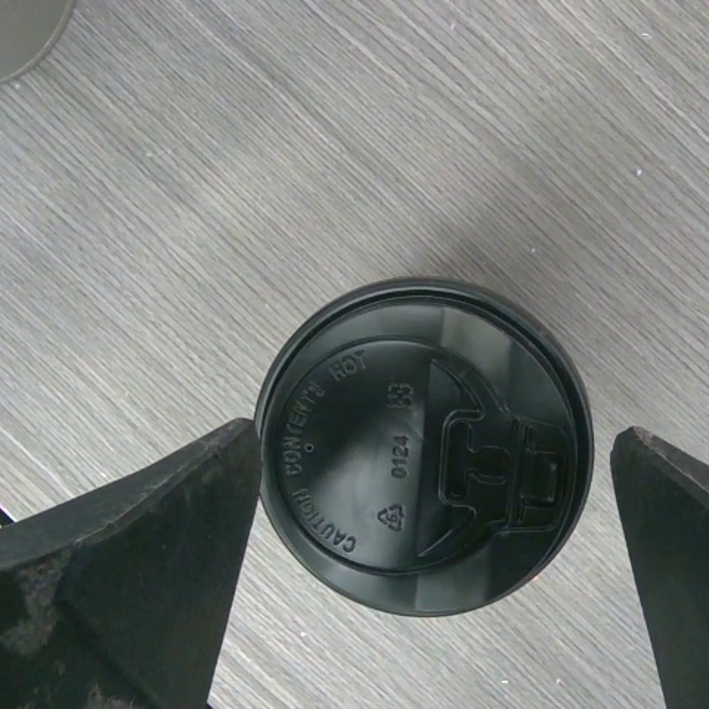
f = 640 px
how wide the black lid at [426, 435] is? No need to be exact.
8 centimeters

